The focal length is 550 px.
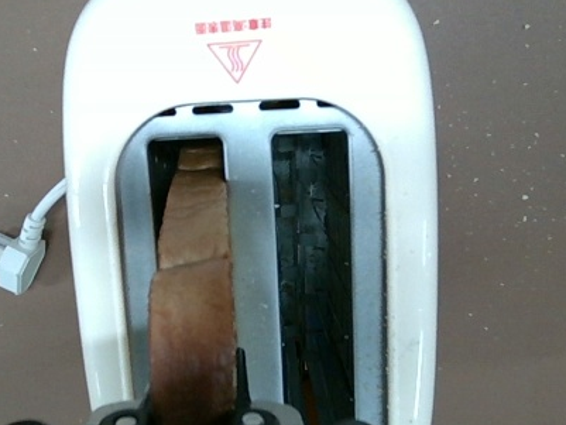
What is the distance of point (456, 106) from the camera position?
0.341m

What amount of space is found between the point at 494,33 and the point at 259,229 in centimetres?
22.8

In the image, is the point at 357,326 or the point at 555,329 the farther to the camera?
the point at 555,329

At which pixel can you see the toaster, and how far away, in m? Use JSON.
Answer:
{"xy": [247, 82], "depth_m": 0.173}

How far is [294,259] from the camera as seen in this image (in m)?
0.212

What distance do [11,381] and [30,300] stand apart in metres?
0.062

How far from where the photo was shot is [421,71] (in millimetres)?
182

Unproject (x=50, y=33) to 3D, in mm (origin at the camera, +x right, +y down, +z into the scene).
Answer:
(-142, -110, 316)

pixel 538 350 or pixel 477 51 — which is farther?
pixel 538 350

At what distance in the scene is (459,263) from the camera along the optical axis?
1.194ft

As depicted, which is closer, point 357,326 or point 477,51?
point 357,326

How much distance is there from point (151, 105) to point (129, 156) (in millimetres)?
19

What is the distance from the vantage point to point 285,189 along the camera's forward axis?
0.667ft

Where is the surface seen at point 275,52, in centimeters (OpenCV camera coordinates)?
(-0.2, -5.1, 17.1)

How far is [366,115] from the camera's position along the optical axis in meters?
0.178

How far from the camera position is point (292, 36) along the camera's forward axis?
170 millimetres

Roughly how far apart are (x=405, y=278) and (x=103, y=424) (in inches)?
4.34

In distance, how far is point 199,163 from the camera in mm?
191
